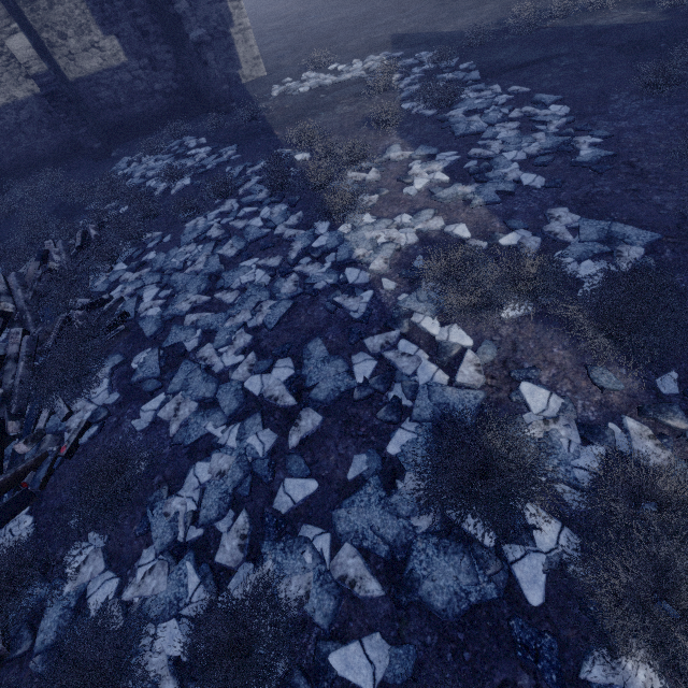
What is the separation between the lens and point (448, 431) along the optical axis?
11.1 feet

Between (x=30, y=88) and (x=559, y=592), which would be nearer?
(x=559, y=592)

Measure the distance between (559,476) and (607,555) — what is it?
642mm

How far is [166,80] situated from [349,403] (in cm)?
1529

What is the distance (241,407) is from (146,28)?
48.6 ft

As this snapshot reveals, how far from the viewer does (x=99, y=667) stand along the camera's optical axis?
9.87 feet

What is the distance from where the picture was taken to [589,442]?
329 centimetres

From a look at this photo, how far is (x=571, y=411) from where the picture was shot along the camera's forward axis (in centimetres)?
349

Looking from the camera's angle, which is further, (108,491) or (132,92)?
(132,92)

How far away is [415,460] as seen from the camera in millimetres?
3416

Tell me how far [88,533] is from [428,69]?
14117 millimetres

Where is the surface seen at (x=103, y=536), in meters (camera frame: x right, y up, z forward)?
(-2.62, -2.11, 3.75)

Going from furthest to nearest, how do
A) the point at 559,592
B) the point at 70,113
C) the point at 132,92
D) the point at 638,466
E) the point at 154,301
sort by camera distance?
the point at 132,92, the point at 70,113, the point at 154,301, the point at 638,466, the point at 559,592

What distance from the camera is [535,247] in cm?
498

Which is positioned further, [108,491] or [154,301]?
[154,301]

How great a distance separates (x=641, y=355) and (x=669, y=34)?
10.5 meters

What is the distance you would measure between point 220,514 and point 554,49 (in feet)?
44.9

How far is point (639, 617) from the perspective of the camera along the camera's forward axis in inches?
92.9

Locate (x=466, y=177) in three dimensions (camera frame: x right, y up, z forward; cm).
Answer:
(237, 322, 667)

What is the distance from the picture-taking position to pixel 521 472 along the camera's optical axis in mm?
2998

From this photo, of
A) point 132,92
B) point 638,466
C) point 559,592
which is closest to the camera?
point 559,592

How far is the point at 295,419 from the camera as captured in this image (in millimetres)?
4238

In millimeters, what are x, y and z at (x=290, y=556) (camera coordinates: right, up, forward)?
(-502, -2001, 3242)
